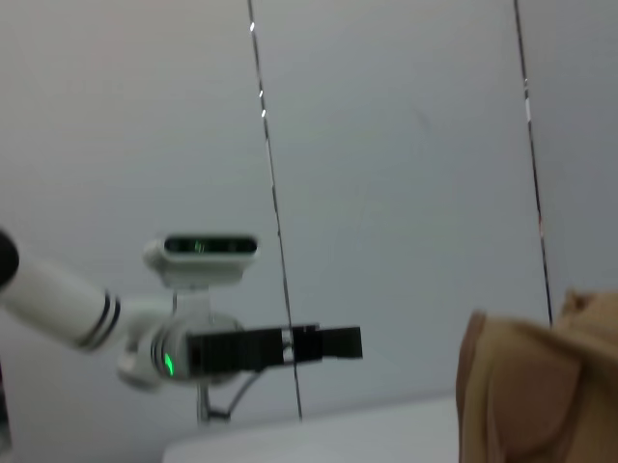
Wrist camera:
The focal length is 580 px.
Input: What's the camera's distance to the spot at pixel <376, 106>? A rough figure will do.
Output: 83 cm
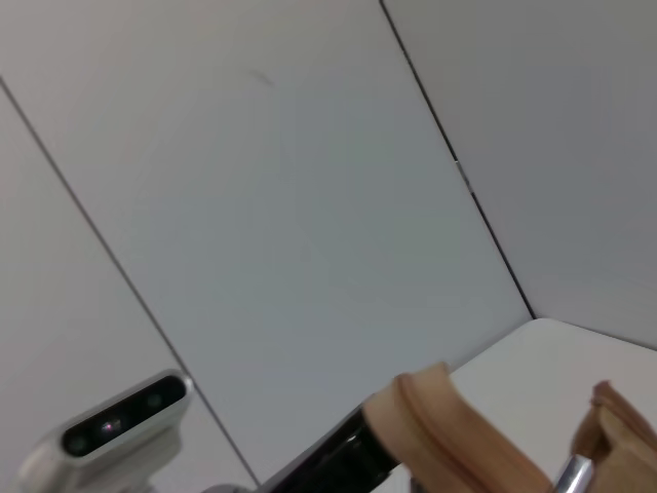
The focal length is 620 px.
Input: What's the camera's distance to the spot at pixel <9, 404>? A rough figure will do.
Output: 66 cm
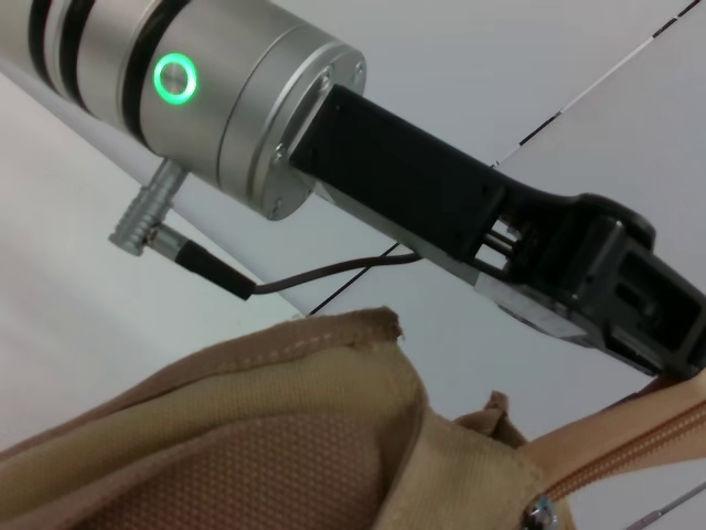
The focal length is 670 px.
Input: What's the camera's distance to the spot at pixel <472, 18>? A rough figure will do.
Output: 59 cm
